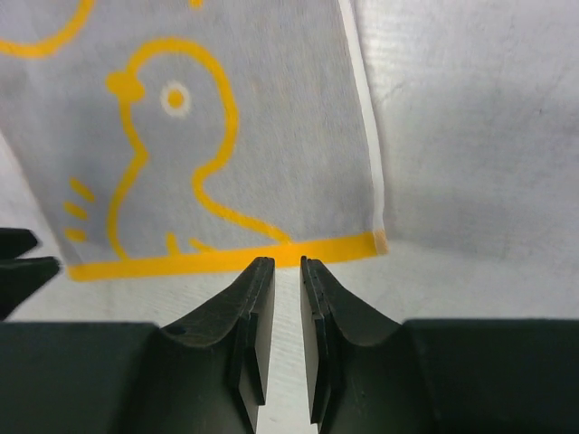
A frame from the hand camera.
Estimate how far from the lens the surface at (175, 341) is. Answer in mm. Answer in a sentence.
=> From where the picture was taken, the surface at (175, 341) is about 38 mm away.
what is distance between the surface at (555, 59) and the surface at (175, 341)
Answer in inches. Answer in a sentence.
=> The direct distance between the surface at (555, 59) and the surface at (175, 341) works out to 7.5 in.
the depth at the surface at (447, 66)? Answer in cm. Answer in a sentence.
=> The camera sees the surface at (447, 66) at a depth of 16.5 cm.
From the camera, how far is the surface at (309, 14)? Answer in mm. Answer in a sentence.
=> The depth of the surface at (309, 14) is 176 mm.
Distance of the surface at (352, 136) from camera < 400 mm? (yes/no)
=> Yes
